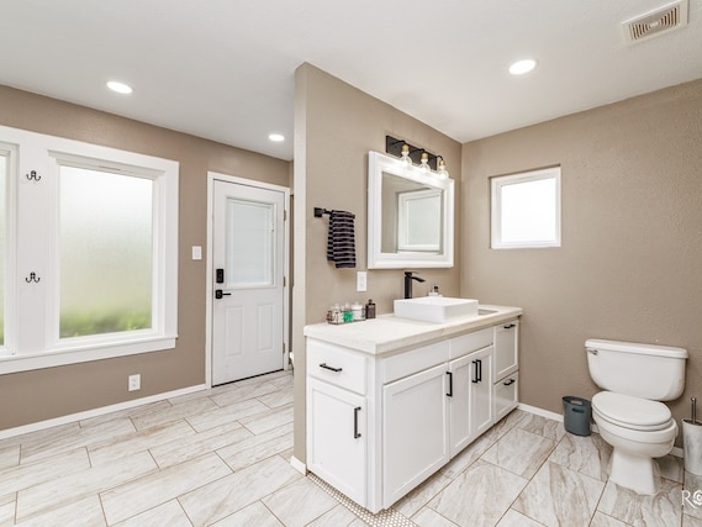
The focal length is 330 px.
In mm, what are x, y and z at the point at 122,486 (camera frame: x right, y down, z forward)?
(-1252, 1225, 1832)

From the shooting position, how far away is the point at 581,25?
1.66 meters

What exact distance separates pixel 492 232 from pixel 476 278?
45 centimetres

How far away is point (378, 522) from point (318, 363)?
0.79 m

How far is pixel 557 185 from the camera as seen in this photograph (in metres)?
2.73

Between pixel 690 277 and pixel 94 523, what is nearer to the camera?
pixel 94 523

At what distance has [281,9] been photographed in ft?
5.19

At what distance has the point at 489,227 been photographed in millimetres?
3061

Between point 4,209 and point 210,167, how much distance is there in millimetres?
1518

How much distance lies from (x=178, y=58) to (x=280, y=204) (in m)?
1.94

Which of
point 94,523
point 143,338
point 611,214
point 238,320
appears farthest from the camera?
point 238,320

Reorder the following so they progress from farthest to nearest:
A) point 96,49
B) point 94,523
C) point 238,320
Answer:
point 238,320 → point 96,49 → point 94,523

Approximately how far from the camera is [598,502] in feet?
5.61

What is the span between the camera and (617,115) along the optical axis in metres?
2.38

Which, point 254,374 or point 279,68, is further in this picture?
point 254,374

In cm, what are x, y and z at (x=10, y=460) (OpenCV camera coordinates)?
(-209, 121, 205)

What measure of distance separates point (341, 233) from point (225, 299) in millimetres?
1931

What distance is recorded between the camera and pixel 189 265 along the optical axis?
315cm

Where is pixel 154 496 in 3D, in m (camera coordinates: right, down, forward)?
(-1.03, 1.23, 1.76)

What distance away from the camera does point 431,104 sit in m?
2.49

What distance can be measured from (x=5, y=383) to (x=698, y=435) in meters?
4.42

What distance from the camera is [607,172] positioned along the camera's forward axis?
2420mm

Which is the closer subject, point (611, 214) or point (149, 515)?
point (149, 515)
